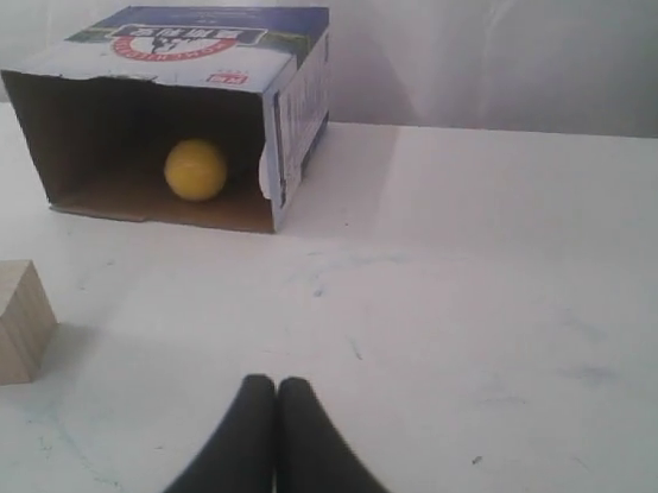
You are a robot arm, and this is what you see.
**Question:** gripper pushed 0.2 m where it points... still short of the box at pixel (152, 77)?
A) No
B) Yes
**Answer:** B)

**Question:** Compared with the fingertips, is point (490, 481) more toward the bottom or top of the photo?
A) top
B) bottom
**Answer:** B)

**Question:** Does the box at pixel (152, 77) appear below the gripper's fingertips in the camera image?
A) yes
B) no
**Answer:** B)

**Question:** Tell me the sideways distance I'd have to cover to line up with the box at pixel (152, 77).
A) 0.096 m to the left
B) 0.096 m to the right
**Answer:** A)

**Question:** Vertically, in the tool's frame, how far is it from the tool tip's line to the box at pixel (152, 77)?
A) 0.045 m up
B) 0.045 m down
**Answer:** A)

